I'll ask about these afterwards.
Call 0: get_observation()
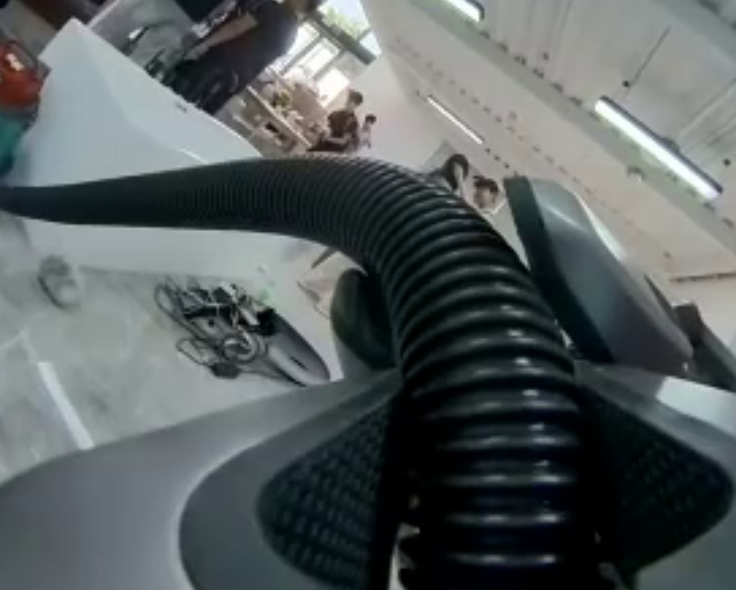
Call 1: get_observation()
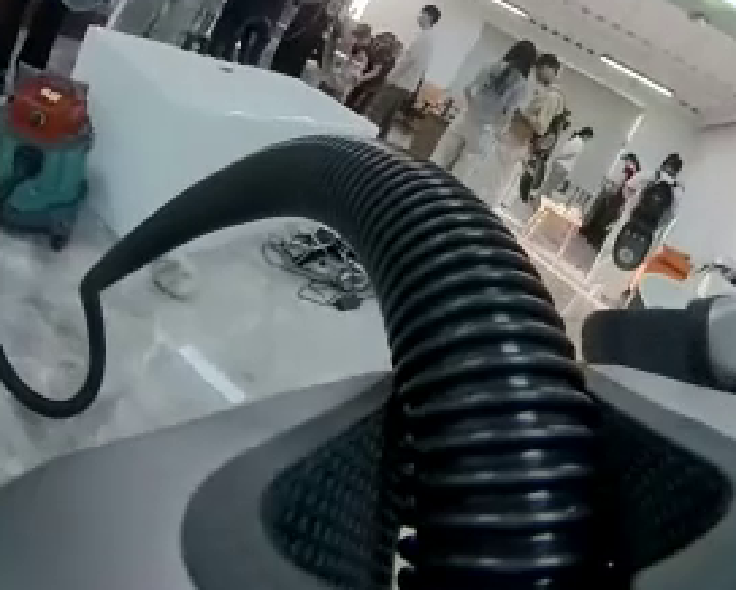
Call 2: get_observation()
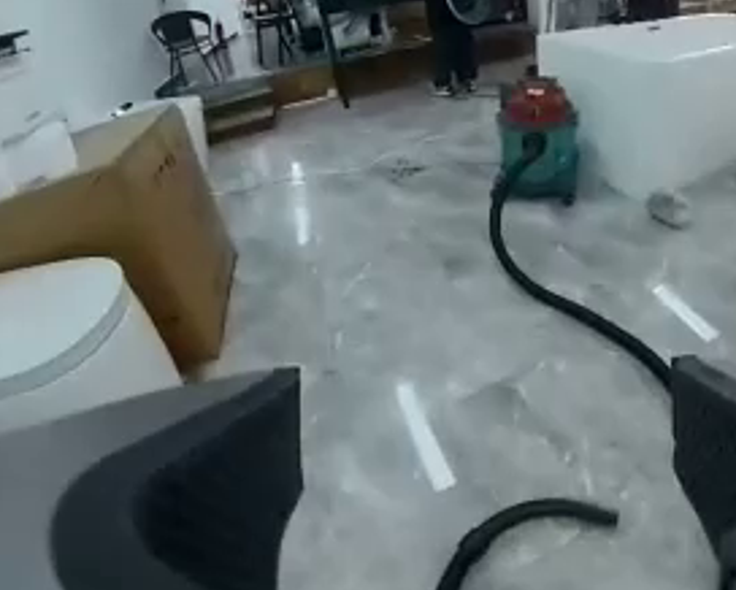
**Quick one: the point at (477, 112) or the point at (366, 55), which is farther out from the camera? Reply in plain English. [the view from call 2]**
Of the point at (366, 55) and the point at (477, 112), the more distant from the viewpoint is the point at (366, 55).

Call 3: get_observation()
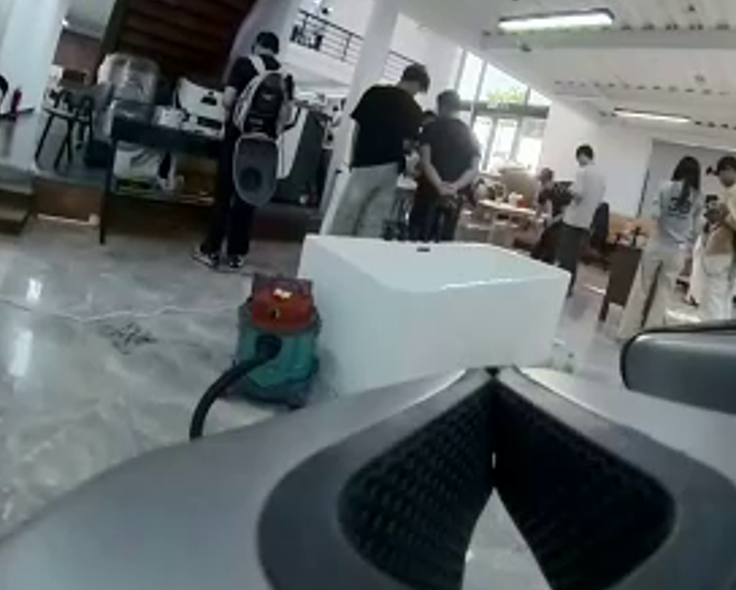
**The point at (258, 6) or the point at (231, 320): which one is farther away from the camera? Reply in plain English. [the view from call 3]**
Checking the point at (258, 6) against the point at (231, 320), the farther from the camera turns out to be the point at (258, 6).

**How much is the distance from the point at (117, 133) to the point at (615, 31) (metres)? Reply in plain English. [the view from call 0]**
The point at (615, 31) lies at a distance from the point at (117, 133) of about 2.90 meters.

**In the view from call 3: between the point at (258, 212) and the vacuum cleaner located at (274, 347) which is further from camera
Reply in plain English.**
As for the point at (258, 212) and the vacuum cleaner located at (274, 347), the farther away is the point at (258, 212).

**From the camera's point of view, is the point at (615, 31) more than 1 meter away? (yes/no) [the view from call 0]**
yes

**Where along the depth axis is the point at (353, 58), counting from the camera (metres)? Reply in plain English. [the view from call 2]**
Measured from the camera, the point at (353, 58) is 2.90 meters away.

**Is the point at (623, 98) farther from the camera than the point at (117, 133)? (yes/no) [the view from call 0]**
yes

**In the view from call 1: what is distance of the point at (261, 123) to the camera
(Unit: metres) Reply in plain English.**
Along the camera's viewing axis, the point at (261, 123) is 1.43 meters out.

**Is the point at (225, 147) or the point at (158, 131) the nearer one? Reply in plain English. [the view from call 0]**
Between the point at (225, 147) and the point at (158, 131), the lens is nearest to the point at (158, 131).

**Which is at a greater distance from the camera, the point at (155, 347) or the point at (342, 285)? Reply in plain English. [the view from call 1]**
Of the point at (155, 347) and the point at (342, 285), the camera is farther from the point at (342, 285).

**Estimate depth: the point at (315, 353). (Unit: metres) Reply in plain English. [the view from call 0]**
The z-distance from the camera to the point at (315, 353) is 2.26 meters.

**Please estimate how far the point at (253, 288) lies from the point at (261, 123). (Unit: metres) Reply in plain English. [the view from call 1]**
The distance of the point at (253, 288) from the point at (261, 123) is about 0.61 meters.

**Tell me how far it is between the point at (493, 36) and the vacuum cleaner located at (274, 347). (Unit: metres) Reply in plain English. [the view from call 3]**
The vacuum cleaner located at (274, 347) lies at a distance from the point at (493, 36) of about 4.35 meters.

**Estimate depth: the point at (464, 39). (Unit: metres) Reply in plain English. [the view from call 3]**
Judging by eye, the point at (464, 39) is 4.05 meters from the camera.

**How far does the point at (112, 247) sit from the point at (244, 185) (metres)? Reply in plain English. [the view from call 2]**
The vector from the point at (244, 185) to the point at (112, 247) has a length of 1.27 meters.

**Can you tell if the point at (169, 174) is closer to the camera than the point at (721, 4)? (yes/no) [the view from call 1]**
yes

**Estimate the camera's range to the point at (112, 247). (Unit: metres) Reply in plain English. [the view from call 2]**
The point at (112, 247) has a depth from the camera of 1.04 meters.

